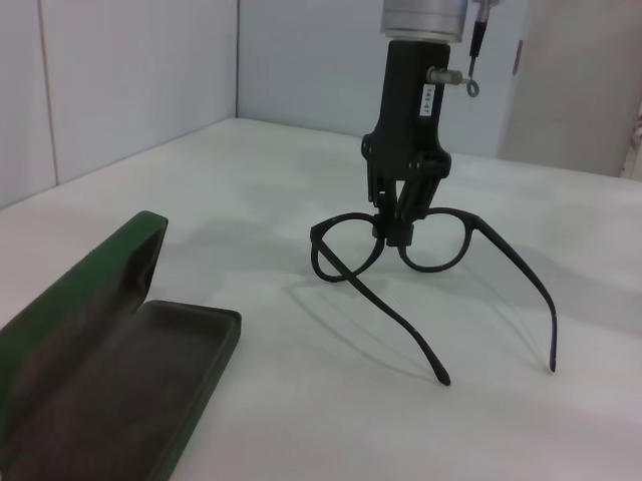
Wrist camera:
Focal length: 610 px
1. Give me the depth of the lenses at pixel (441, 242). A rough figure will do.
56 centimetres.
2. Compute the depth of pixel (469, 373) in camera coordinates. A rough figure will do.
38 centimetres.
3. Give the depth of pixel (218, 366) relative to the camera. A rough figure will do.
35 centimetres.
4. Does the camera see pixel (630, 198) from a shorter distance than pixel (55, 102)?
No.
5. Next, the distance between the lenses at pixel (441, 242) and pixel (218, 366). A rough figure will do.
28 centimetres.
